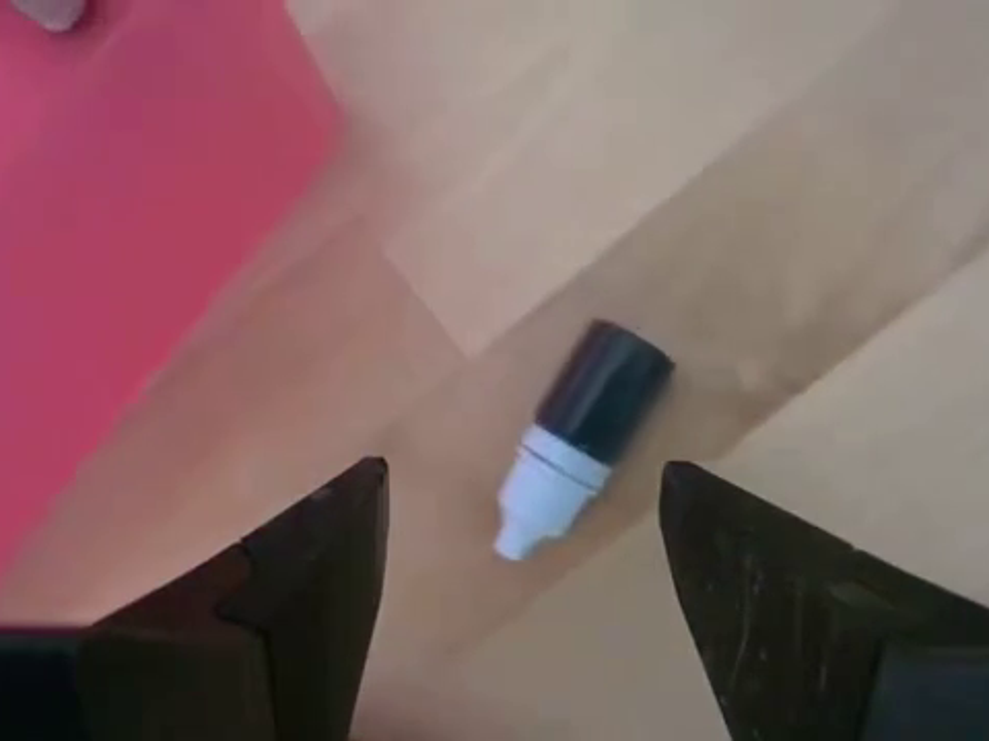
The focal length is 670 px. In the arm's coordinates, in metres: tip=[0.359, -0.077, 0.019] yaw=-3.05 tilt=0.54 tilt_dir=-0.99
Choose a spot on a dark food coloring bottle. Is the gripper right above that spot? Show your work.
Dark food coloring bottle: at (592, 425)
Where the gripper would land: (552, 479)
Gap right in the picture ≈ 0.008 m
Gap up in the picture ≈ 0.010 m
Picture right, in the arm's axes = (cos(yaw), sin(yaw)) = (cos(-3.05), sin(-3.05)) = (-0.996, -0.091)
Picture up, in the arm's axes = (-sin(yaw), cos(yaw)) = (0.091, -0.996)
Move = gap right * picture right + gap up * picture up = 0.008 * (-0.996, -0.091) + 0.010 * (0.091, -0.996) = (-0.007, -0.011) m
Target = tip + move = (0.359, -0.077) + (-0.007, -0.011) = (0.352, -0.088) m
Distance to move = sqrt((-0.007)^2 + (-0.011)^2) = 0.013 m
Lined up (within 0.02 m)? 0.013 < 0.02, so yes
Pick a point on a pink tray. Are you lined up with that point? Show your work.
Pink tray: at (42, 270)
Where the gripper would land: (552, 479)
Gap right in the picture ≈ -0.149 m
Gap up in the picture ≈ 0.056 m
Picture right, in the arm's axes = (cos(yaw), sin(yaw)) = (cos(-3.05), sin(-3.05)) = (-0.996, -0.091)
Picture up, in the arm's axes = (-sin(yaw), cos(yaw)) = (0.091, -0.996)
Move = gap right * picture right + gap up * picture up = -0.149 * (-0.996, -0.091) + 0.056 * (0.091, -0.996) = (0.153, -0.042) m
Target = tip + move = (0.359, -0.077) + (0.153, -0.042) = (0.512, -0.119) m
Distance to move = sqrt(0.153^2 + (-0.042)^2) = 0.159 m
Lined up (within 0.02 m)? 0.159 >= 0.02, so no
